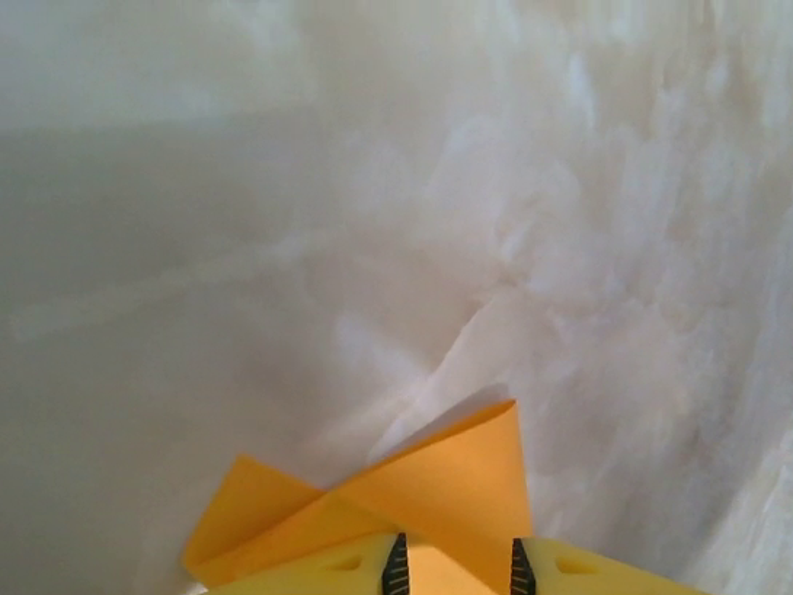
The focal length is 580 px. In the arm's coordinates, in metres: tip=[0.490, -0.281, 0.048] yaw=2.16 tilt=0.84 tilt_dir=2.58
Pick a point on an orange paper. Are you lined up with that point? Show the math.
Orange paper: pixel (454, 490)
Where the gripper would land if lowered straight down: (365, 514)
Gap right in the image: about 0.024 m
Gap up in the image: about -0.002 m
Image right, in the arm's axes = (cos(yaw), sin(yaw)) = (cos(2.16), sin(2.16)) = (-0.556, 0.831)
Image up, in the arm's axes = (-sin(yaw), cos(yaw)) = (-0.831, -0.556)
Move = gap right * image right + gap up * image up = 0.024 * (-0.556, 0.831) + (-0.002) * (-0.831, -0.556) = (-0.012, 0.021) m
Target = tip + move = (0.490, -0.281) + (-0.012, 0.021) = (0.478, -0.260) m
Length of the move = sqrt((-0.012)^2 + 0.021^2) = 0.024 m
Lined up (within 0.02 m)? 0.024 >= 0.02, so no
